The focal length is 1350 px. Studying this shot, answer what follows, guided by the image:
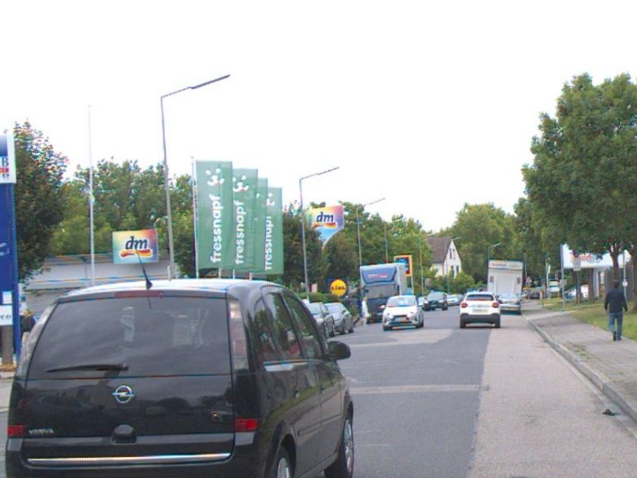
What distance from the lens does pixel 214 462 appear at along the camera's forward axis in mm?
7733

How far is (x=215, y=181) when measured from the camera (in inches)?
2109

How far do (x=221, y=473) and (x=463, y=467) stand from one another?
449 centimetres

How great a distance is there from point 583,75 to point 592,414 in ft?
149

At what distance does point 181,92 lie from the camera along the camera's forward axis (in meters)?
47.1

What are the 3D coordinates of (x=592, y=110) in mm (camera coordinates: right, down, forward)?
(11843, -5343, 57985)

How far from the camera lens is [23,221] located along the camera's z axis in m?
40.5

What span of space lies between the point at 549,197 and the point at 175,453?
52.1 metres

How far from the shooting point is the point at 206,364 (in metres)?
8.28

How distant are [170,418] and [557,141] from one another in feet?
176

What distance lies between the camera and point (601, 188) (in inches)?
2236

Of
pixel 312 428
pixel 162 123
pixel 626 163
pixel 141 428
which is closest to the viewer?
pixel 141 428

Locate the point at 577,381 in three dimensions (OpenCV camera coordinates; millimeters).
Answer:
(4524, 2380, 23358)

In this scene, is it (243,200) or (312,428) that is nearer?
(312,428)

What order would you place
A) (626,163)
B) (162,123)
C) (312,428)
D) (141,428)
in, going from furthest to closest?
(626,163), (162,123), (312,428), (141,428)

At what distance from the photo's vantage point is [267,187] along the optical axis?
60333mm

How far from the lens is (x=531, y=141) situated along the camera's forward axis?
205 feet

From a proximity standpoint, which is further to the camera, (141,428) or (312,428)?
(312,428)

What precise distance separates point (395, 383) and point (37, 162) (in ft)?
68.2

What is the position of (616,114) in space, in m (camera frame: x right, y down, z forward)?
(12.88, -5.19, 57.79)

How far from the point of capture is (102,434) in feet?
25.5

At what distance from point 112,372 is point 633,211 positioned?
2023 inches

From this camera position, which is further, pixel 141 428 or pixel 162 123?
pixel 162 123
